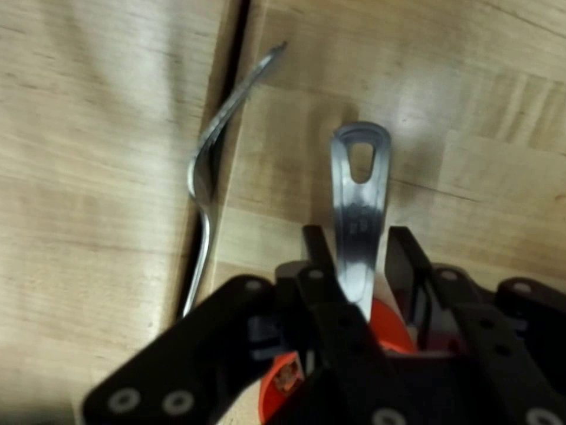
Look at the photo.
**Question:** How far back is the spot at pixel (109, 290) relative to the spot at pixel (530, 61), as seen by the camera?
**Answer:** approximately 0.036 meters

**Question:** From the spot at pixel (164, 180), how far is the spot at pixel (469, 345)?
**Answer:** approximately 0.129 meters

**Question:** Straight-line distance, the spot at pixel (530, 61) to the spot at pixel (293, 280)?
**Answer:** approximately 0.120 meters

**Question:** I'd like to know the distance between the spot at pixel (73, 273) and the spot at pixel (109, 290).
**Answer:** approximately 0.017 meters

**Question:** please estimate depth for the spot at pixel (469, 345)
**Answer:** approximately 0.093 meters

